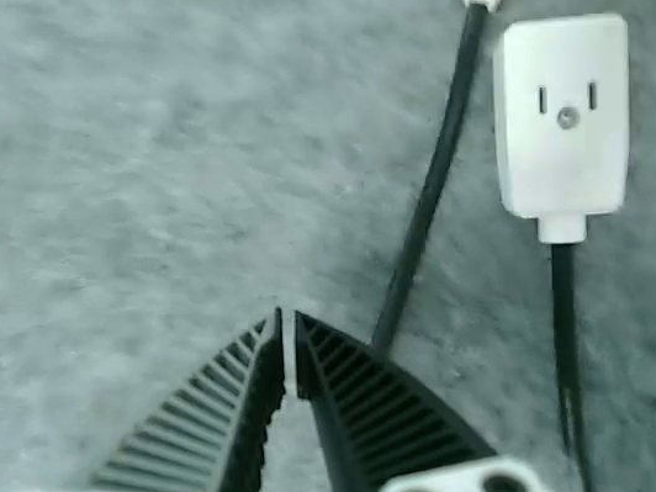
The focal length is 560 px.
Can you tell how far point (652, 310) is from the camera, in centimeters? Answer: 15.2 centimeters
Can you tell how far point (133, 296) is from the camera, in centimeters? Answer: 16.8 centimeters
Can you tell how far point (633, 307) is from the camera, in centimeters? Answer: 15.2 centimeters
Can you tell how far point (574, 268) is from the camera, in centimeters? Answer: 15.4 centimeters
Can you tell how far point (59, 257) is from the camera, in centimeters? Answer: 17.2 centimeters
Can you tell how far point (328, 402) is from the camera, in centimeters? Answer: 9.7 centimeters
